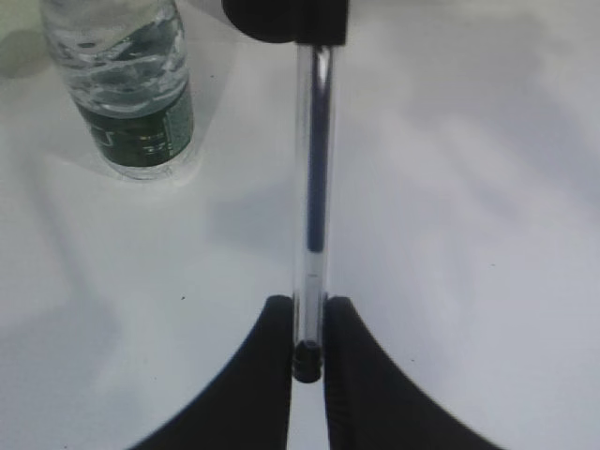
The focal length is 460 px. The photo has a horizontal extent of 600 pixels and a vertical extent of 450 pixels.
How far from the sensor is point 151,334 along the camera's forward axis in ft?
0.880

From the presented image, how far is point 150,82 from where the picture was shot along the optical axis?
8.15 inches

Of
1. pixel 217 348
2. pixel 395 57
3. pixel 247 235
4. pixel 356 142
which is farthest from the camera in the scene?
pixel 395 57

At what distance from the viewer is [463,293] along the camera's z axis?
0.306 m

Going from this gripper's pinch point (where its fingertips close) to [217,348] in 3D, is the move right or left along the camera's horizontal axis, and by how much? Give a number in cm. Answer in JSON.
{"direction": "left", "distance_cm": 5.1}

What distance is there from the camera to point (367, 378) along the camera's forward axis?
81mm

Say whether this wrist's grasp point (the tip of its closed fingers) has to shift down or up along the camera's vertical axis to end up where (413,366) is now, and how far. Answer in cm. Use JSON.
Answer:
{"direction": "down", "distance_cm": 6.5}

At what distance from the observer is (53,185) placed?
28.9 cm

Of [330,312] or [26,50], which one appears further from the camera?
[26,50]

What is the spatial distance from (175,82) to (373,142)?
160 mm

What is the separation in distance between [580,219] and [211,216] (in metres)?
0.265

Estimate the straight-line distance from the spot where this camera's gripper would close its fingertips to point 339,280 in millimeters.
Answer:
178

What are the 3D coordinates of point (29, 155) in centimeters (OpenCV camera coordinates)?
(-17.0, -3.4, 29.3)

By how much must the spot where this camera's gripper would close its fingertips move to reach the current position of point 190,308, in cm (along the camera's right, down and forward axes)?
(-6.8, 2.8, 15.6)

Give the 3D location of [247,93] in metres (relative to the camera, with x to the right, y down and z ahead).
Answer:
(-0.038, -0.084, 0.333)

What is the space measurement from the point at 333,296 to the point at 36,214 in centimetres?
18.9

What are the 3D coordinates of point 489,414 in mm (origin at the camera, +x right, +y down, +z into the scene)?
(115, 125, 283)

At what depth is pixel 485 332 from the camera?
30.0 centimetres

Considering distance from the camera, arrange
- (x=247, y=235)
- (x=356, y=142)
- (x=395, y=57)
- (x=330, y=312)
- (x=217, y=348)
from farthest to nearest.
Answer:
(x=395, y=57), (x=356, y=142), (x=247, y=235), (x=217, y=348), (x=330, y=312)

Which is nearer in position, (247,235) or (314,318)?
(314,318)

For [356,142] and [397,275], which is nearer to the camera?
[397,275]

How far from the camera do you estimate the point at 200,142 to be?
31.4 cm

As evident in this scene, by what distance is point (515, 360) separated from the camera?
0.973ft

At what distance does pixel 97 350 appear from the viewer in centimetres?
26.1

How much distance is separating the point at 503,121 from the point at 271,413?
0.346 metres

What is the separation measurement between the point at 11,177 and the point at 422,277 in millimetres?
267

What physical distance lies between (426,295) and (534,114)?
178 mm
